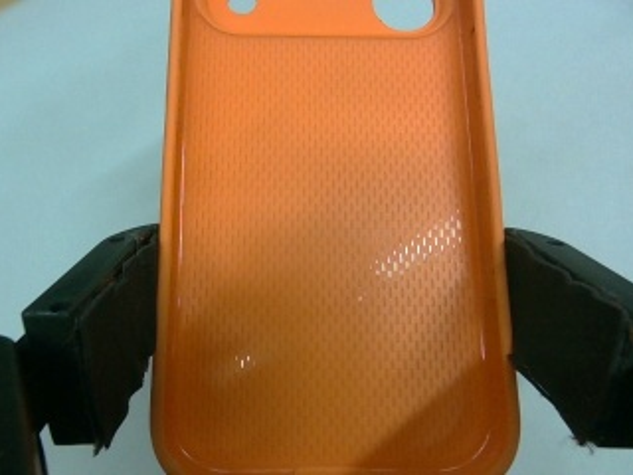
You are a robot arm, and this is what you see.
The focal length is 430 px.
From the viewpoint of this photo, the surface at (x=552, y=155) is 20.1 cm away.
The surface at (x=173, y=220) lies at roughly 8.8 cm from the camera.
The camera depth at the surface at (x=26, y=282) is 18.2 cm.
